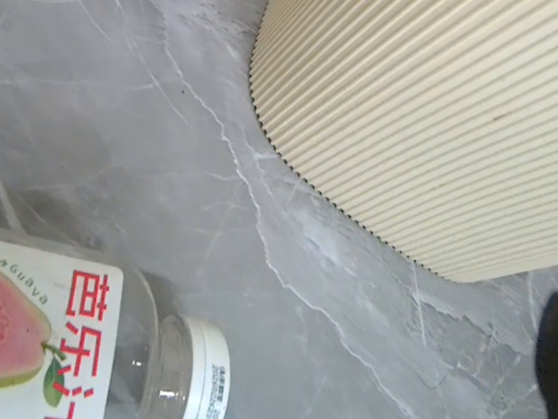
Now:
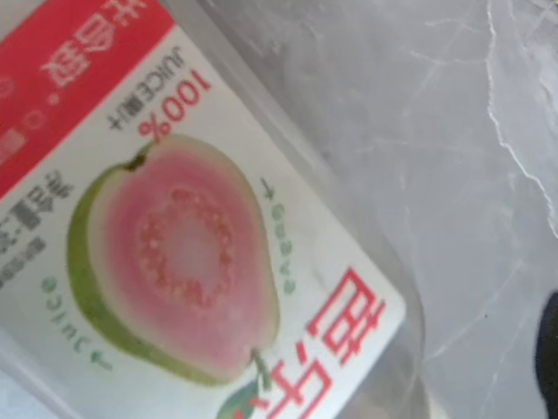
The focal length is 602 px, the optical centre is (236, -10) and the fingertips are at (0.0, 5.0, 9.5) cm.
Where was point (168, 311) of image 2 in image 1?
out of view
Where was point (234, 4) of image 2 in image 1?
[58, 217]
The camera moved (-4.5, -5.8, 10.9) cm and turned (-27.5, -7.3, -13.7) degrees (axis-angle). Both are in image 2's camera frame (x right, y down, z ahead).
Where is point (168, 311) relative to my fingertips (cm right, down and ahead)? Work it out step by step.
Same point in image 1: out of view, so can't triangulate
Depth by eye ≈ 10.3 cm
Right of the camera ≈ -1.2 cm
Down from the camera ≈ 5.1 cm
From the fingertips = (right, down, depth) − fingertips = (-1.2, 5.1, 10.3) − (0.0, 5.0, 9.5) = (-1.2, 0.1, 0.8) cm
Would the fingertips close on that exact spot? maybe
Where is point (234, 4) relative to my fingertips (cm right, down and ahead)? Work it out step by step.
Same point in image 1: (58, 217)
Lens distortion: small, but non-square pixels can throw off triangulation
Depth by eye ≈ 16.3 cm
Right of the camera = (x − centre x) × depth / focal length = (234 − 236) × 16.3 / 602 = -0.1 cm
Down from the camera = (y − centre y) × depth / focal length = (4 − (-10)) × 16.3 / 602 = 0.4 cm
From the fingertips = (right, down, depth) − fingertips = (-0.1, 0.4, 16.3) − (0.0, 5.0, 9.5) = (-0.1, -4.6, 6.8) cm
Would the fingertips close on that exact spot? no
